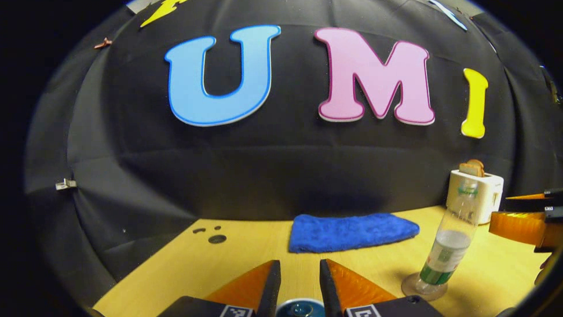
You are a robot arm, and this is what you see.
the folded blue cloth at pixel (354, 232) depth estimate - 45.1 cm.
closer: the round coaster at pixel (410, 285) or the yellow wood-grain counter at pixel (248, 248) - The round coaster.
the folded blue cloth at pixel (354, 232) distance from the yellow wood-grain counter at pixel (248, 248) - 29.7 cm.
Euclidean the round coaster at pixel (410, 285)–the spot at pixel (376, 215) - 34.2 cm.
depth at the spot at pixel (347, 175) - 50.2 cm.
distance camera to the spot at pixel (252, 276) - 11.0 cm.
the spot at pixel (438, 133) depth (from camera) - 42.8 cm.
